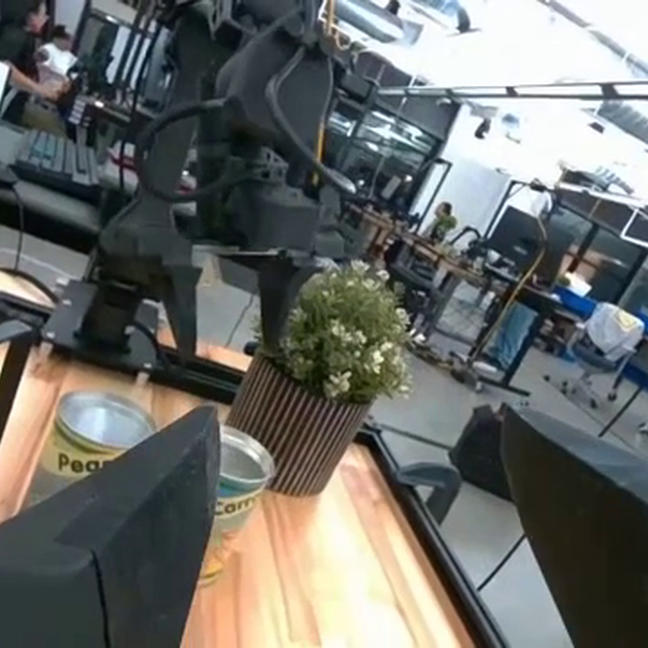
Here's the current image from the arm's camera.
1. After going 50cm forward, am I still short of the can at (x=240, y=465)? Write 1 for yes and 0 for no.
0
2. The gripper needs to line up with the can at (x=240, y=465); what side-to-side move does that take?
Close to 6.4cm left.
3. To get the can at (x=240, y=465) straight ahead of the gripper, up or down in its camera view?
Head down to aim at the can at (x=240, y=465).
